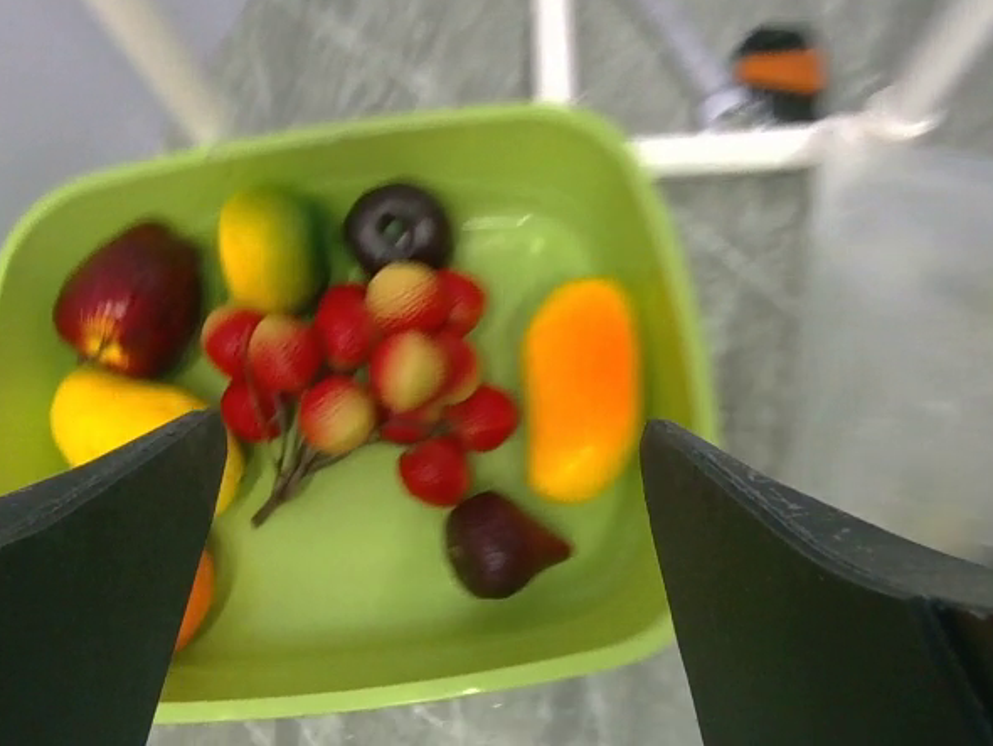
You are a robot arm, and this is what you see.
> Imagine arms parked at each side of the frame. Which arm, left or right, would need to stretch more to reach the plastic bag at pixel column 985, row 426?
left
> Would a small pan to the right move the lime green tray at pixel column 345, row 628 closer to the edge of the picture?
yes
> If the camera pans steadily, which direction, right or left, makes the lime green tray at pixel column 345, row 628 drop out of view soonest?
right
